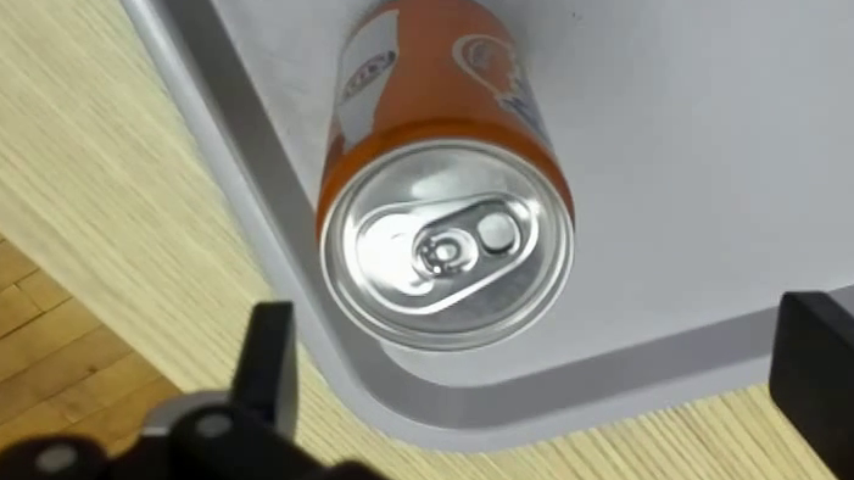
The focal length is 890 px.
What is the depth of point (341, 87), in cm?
23.5
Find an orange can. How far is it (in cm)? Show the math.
Position in the image: (445, 171)
Opposite edges: (323, 170), (561, 170)
Apparent span = 561 - 323 = 238 px
True span ≈ 5.0 cm
Distance = focal length · true span / apparent span = 890 · 5.0 / 238 = 18.7 cm
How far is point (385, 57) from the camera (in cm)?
22.1
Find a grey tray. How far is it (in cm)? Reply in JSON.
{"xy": [799, 84], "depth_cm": 27.7}
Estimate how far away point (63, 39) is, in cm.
27.7
